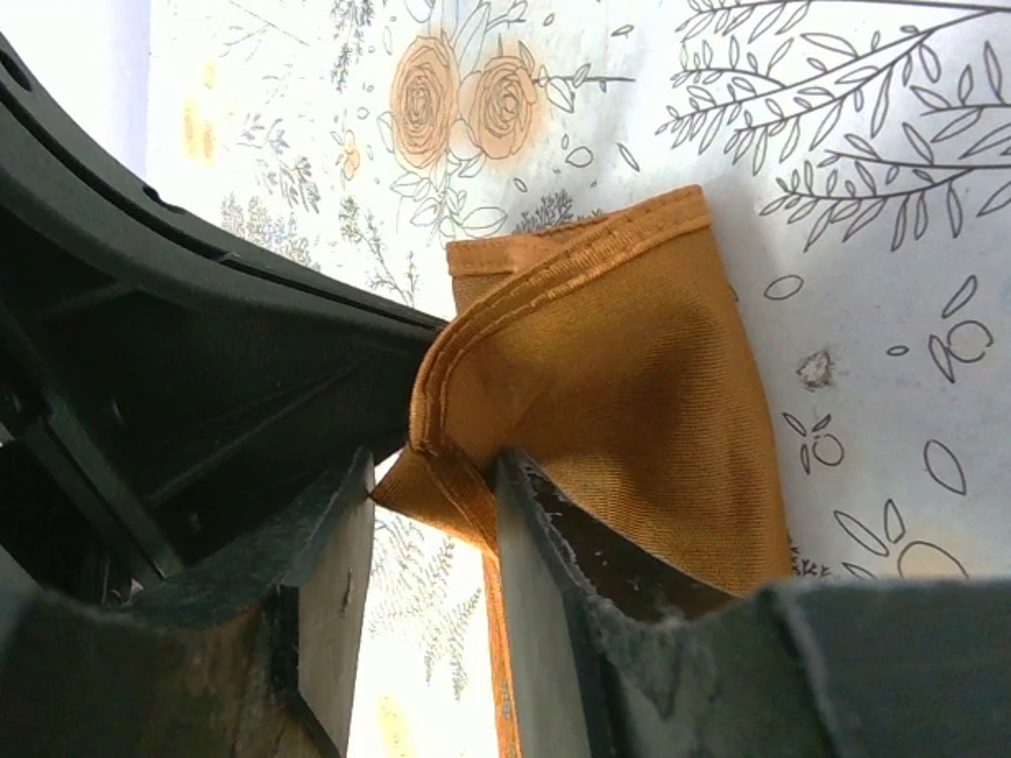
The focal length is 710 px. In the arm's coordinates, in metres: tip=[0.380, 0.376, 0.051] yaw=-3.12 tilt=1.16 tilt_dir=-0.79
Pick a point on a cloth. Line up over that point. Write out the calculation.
Cloth: pixel (587, 367)
Spot straight below the gripper: (433, 458)
Gap right in the image: about 0.026 m
Gap up in the image: about 0.020 m
Image right, in the arm's axes = (cos(yaw), sin(yaw)) = (cos(-3.12), sin(-3.12)) = (-1.000, -0.022)
Image up, in the arm's axes = (-sin(yaw), cos(yaw)) = (0.022, -1.000)
Move = gap right * image right + gap up * image up = 0.026 * (-1.000, -0.022) + 0.020 * (0.022, -1.000) = (-0.026, -0.021) m
New position = tip + move = (0.380, 0.376) + (-0.026, -0.021) = (0.354, 0.355) m
Distance to move = sqrt((-0.026)^2 + (-0.021)^2) = 0.033 m
Already lined up (within 0.02 m)? 0.033 >= 0.02, so no
